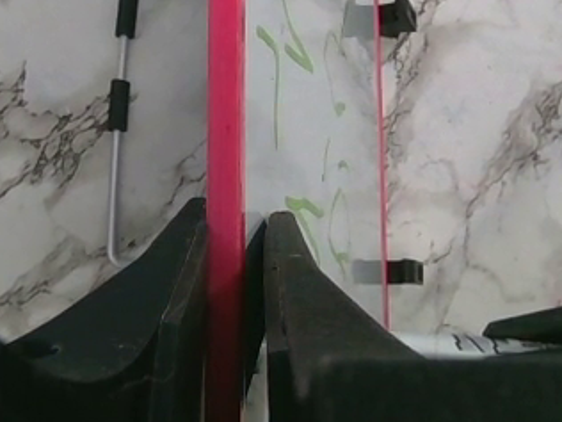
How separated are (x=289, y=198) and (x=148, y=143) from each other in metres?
0.212

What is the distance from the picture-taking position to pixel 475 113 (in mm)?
452

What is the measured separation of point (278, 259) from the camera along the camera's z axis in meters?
0.111

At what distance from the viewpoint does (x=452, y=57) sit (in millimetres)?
448

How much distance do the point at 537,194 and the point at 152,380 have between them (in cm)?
43.4

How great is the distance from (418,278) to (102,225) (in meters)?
0.176

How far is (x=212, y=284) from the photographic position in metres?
0.119

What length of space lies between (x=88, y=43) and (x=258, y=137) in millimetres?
240

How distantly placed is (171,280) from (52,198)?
25.7cm

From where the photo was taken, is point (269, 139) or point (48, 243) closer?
point (269, 139)

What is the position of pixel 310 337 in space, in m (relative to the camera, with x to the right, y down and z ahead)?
(0.003, 0.014, 0.082)

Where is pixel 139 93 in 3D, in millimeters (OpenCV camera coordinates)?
(-75, -62, 361)

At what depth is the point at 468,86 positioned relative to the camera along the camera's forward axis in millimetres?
451

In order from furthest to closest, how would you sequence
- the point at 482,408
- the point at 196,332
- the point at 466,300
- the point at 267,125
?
1. the point at 466,300
2. the point at 267,125
3. the point at 196,332
4. the point at 482,408

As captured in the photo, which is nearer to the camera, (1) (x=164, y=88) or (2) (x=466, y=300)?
(1) (x=164, y=88)

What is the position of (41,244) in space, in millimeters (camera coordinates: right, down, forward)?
(-116, 16, 336)

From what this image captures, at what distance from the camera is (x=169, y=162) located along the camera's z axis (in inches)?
14.38

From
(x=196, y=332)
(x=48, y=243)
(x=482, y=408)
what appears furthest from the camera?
(x=48, y=243)

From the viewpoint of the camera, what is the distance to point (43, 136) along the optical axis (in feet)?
1.115

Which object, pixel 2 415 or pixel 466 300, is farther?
pixel 466 300

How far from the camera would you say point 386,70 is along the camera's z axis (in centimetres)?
42.6

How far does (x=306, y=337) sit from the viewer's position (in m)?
0.082

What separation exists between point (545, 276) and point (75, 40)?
1.073ft
